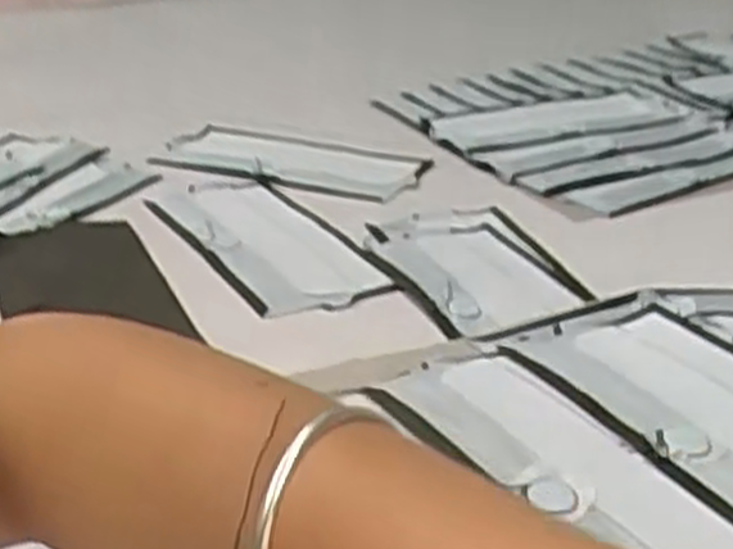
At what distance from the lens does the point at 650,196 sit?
81.9 centimetres

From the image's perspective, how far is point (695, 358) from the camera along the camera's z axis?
0.523 m

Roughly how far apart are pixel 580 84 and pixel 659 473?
0.678m

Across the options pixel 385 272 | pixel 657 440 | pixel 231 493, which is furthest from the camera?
pixel 385 272

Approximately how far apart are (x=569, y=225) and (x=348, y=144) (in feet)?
0.747

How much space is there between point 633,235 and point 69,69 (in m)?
0.802

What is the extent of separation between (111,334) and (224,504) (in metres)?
0.079

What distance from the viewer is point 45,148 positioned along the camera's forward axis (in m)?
0.863

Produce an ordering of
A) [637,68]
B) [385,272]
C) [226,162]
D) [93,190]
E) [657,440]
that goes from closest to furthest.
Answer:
[657,440], [385,272], [93,190], [226,162], [637,68]

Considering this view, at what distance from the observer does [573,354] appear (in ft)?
1.745

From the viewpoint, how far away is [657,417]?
0.470 meters

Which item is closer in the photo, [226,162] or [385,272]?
[385,272]

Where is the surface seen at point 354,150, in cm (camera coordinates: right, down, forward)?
(-1.0, -10.7, 88.3)

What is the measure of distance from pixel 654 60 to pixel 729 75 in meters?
0.077

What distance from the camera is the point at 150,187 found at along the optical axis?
2.612ft

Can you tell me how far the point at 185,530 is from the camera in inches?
10.99

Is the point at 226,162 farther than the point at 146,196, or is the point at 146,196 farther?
the point at 226,162

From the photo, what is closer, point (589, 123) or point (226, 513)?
point (226, 513)

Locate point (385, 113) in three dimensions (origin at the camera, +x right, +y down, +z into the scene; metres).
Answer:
(0.019, -0.160, 1.015)

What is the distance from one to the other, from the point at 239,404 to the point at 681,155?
0.681 meters

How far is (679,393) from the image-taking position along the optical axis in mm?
487

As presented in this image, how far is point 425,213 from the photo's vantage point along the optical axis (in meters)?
0.771

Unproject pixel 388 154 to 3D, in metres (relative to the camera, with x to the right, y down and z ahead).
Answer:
(0.019, -0.104, 0.887)
